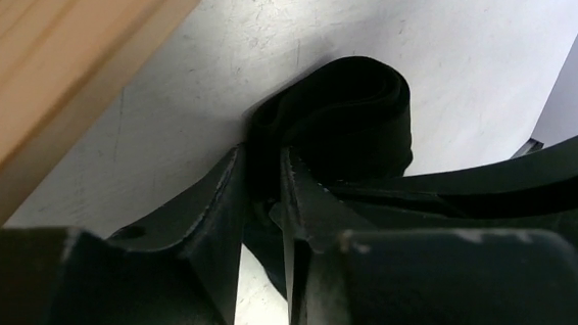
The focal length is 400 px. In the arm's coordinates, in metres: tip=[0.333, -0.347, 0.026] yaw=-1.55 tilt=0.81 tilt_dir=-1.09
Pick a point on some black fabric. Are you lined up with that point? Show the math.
Black fabric: pixel (344, 117)
Spot straight below the gripper: (263, 152)
Error right in the image ≈ 0.032 m
Error up in the image ≈ 0.007 m
Image right, in the arm's axes = (cos(yaw), sin(yaw)) = (cos(-1.55), sin(-1.55)) = (0.021, -1.000)
Image up, in the arm's axes = (-sin(yaw), cos(yaw)) = (1.000, 0.021)
Move = error right × image right + error up × image up = 0.032 × (0.021, -1.000) + 0.007 × (1.000, 0.021) = (0.008, -0.032) m
New position = tip + move = (0.333, -0.347) + (0.008, -0.032) = (0.341, -0.379) m
Length of the move = √(0.008² + (-0.032)²) = 0.033 m
Lined up (within 0.02 m)? 0.033 ≥ 0.02, so no
